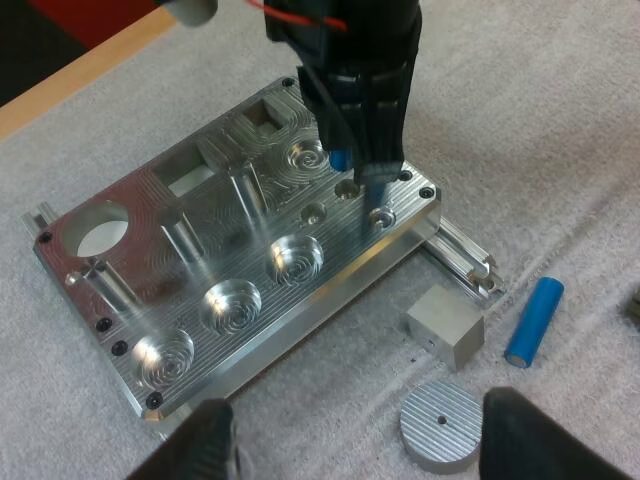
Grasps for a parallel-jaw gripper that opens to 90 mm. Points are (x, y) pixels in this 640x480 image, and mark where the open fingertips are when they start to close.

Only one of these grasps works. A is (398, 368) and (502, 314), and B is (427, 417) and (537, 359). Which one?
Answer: A

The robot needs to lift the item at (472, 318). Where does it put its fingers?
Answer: [[397, 299], [490, 379]]

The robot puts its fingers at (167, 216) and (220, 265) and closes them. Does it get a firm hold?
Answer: Yes

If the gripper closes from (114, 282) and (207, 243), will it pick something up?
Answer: No

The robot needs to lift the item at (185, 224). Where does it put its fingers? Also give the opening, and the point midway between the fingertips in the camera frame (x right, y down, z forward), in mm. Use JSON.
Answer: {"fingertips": [[141, 264], [231, 223]], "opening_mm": 64, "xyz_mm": [-97, -5, 408]}

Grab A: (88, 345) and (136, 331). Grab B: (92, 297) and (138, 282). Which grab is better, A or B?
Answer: B

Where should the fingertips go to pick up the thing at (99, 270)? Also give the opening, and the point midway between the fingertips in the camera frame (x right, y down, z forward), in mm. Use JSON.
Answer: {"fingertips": [[111, 315], [119, 268]], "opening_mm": 35, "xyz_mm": [-140, 26, 395]}

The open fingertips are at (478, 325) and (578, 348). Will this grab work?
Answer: No

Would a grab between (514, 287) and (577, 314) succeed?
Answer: Yes

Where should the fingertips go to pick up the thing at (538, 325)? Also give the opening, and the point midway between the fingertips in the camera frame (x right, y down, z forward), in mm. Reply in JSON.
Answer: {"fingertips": [[505, 312], [563, 336]], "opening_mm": 40, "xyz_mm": [138, 50, 417]}

